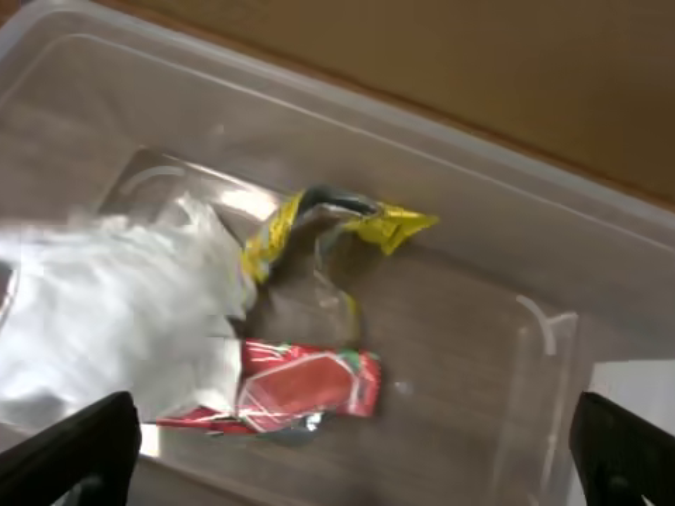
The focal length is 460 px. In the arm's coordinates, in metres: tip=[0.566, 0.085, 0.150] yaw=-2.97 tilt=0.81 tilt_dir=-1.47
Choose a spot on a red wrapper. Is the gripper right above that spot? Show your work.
Red wrapper: at (304, 391)
Going straight down, the gripper lands at: (332, 419)
Error right in the picture ≈ -0.014 m
Error up in the picture ≈ 0.013 m
Picture right, in the arm's axes = (cos(yaw), sin(yaw)) = (cos(-2.97), sin(-2.97)) = (-0.985, -0.171)
Picture up, in the arm's axes = (-sin(yaw), cos(yaw)) = (0.171, -0.985)
Move = error right × picture right + error up × picture up = -0.014 × (-0.985, -0.171) + 0.013 × (0.171, -0.985) = (0.016, -0.010) m
Target = tip + move = (0.566, 0.085) + (0.016, -0.010) = (0.582, 0.075) m
Distance to move = √(0.016² + (-0.010)²) = 0.019 m
Lined up (within 0.02 m)? 0.019 < 0.02, so yes
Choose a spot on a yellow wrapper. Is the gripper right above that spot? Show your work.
Yellow wrapper: at (390, 226)
Going straight down, the gripper lands at: (332, 419)
Error right in the picture ≈ 0.027 m
Error up in the picture ≈ 0.097 m
Picture right, in the arm's axes = (cos(yaw), sin(yaw)) = (cos(-2.97), sin(-2.97)) = (-0.985, -0.171)
Picture up, in the arm's axes = (-sin(yaw), cos(yaw)) = (0.171, -0.985)
Move = error right × picture right + error up × picture up = 0.027 × (-0.985, -0.171) + 0.097 × (0.171, -0.985) = (-0.010, -0.100) m
Target = tip + move = (0.566, 0.085) + (-0.010, -0.100) = (0.556, -0.015) m
Distance to move = √((-0.010)² + (-0.100)²) = 0.100 m
Lined up (within 0.02 m)? 0.100 ≥ 0.02, so no
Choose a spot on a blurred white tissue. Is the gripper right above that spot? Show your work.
Blurred white tissue: at (107, 331)
Going straight down, the gripper lands at: (332, 419)
Error right in the picture ≈ -0.099 m
Error up in the picture ≈ 0.033 m
Picture right, in the arm's axes = (cos(yaw), sin(yaw)) = (cos(-2.97), sin(-2.97)) = (-0.985, -0.171)
Picture up, in the arm's axes = (-sin(yaw), cos(yaw)) = (0.171, -0.985)
Move = error right × picture right + error up × picture up = -0.099 × (-0.985, -0.171) + 0.033 × (0.171, -0.985) = (0.103, -0.016) m
Target = tip + move = (0.566, 0.085) + (0.103, -0.016) = (0.669, 0.069) m
Distance to move = √(0.103² + (-0.016)²) = 0.104 m
Lined up (within 0.02 m)? 0.104 ≥ 0.02, so no
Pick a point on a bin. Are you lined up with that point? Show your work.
Bin: at (640, 283)
Going straight down, the gripper lands at: (332, 419)
Error right in the picture ≈ 0.140 m
Error up in the picture ≈ 0.061 m
Picture right, in the arm's axes = (cos(yaw), sin(yaw)) = (cos(-2.97), sin(-2.97)) = (-0.985, -0.171)
Picture up, in the arm's axes = (-sin(yaw), cos(yaw)) = (0.171, -0.985)
Move = error right × picture right + error up × picture up = 0.140 × (-0.985, -0.171) + 0.061 × (0.171, -0.985) = (-0.127, -0.084) m
Target = tip + move = (0.566, 0.085) + (-0.127, -0.084) = (0.439, 0.001) m
Distance to move = √((-0.127)² + (-0.084)²) = 0.152 m
Lined up (within 0.02 m)? 0.152 ≥ 0.02, so no
